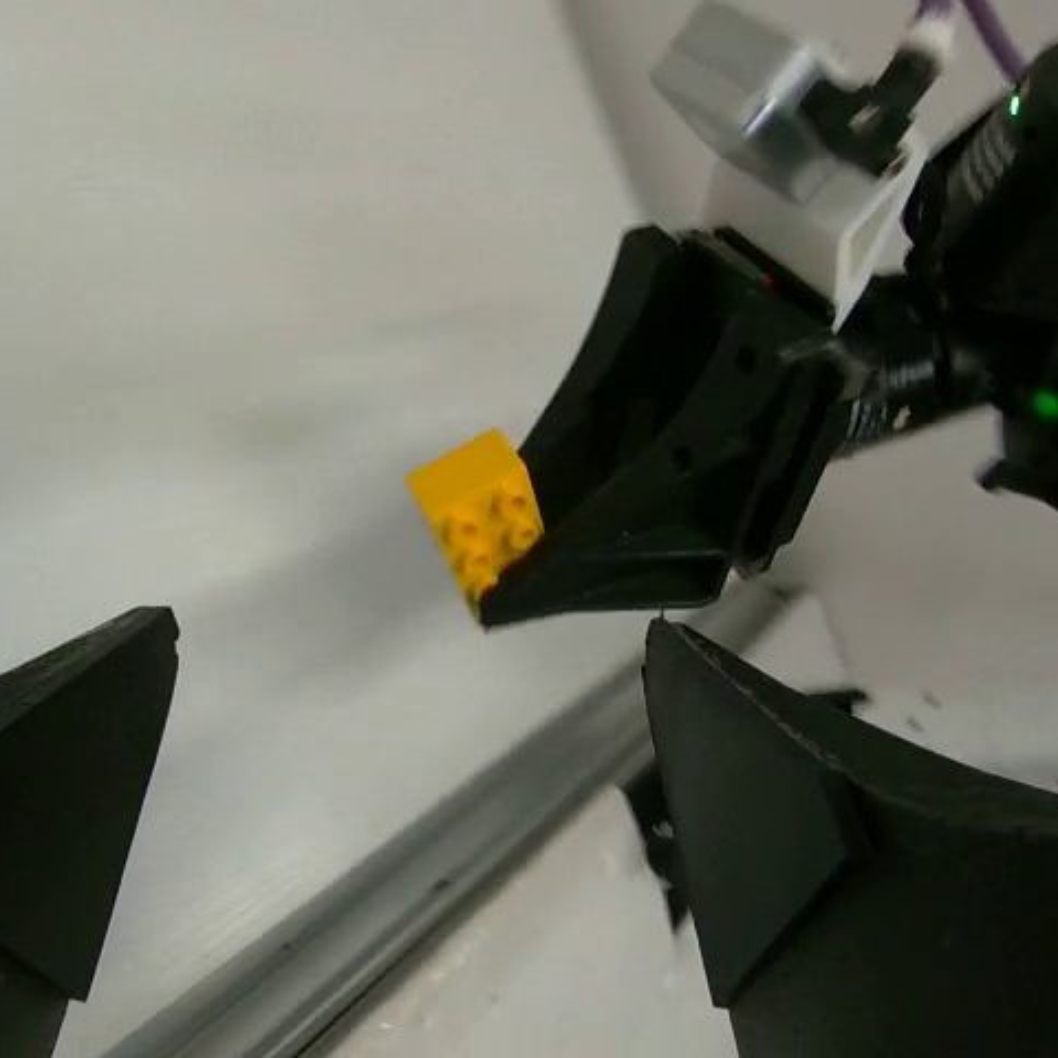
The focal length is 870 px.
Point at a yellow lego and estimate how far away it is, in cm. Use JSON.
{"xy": [474, 497], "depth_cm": 24.6}
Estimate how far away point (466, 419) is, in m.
0.606
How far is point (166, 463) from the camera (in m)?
0.445
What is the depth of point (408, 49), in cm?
67.2
